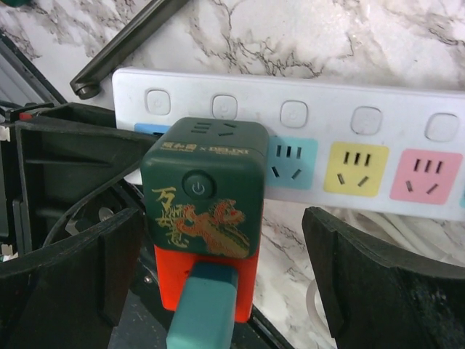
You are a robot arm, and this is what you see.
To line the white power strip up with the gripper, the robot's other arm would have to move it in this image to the left.
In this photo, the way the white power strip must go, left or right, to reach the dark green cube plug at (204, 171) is left.
